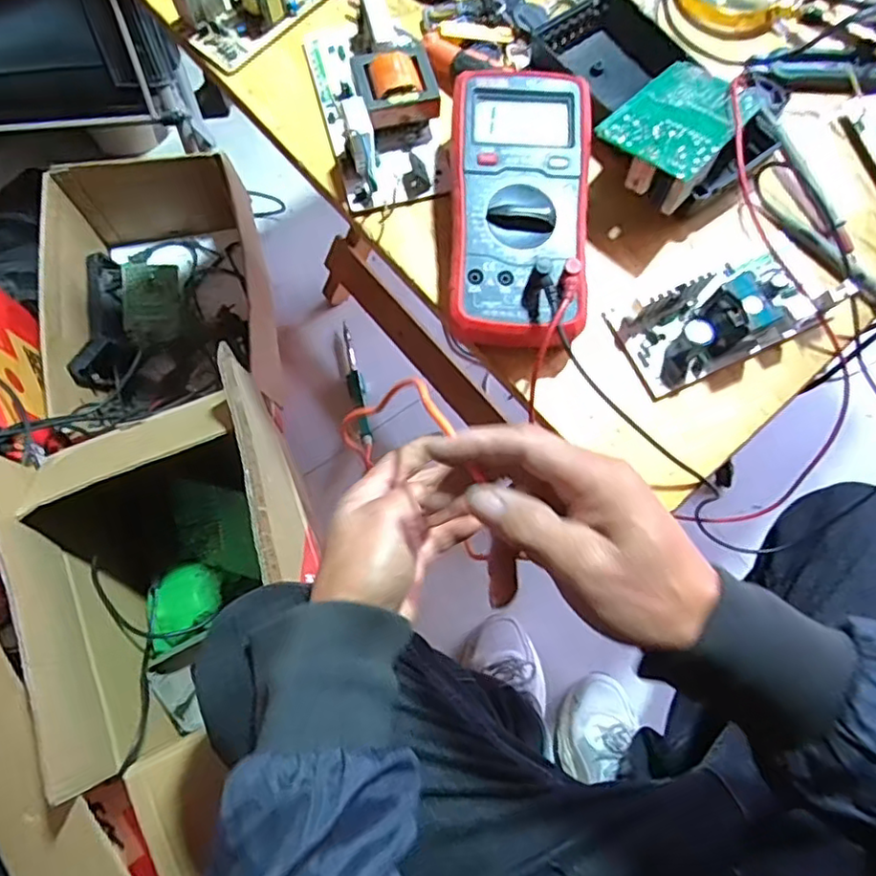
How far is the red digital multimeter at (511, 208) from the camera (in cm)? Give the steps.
Opposite edges: (522, 71), (516, 348)
Actual size ≈ 17.9 cm
Size in the image = √((522 - 516)² + (348 - 71)²) = 277 px
Focal length ≈ 610 px
Distance from the camera = focal length × actual size / size in the image = 610 × 17.9 / 277 = 39.4 cm
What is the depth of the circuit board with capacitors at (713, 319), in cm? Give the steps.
Opposite edges: (639, 379), (847, 282)
Actual size ≈ 14.9 cm
Size in the image = √((847 - 639)² + (379 - 282)²) = 230 px
Distance from the camera = focal length × actual size / size in the image = 610 × 14.9 / 230 = 39.5 cm
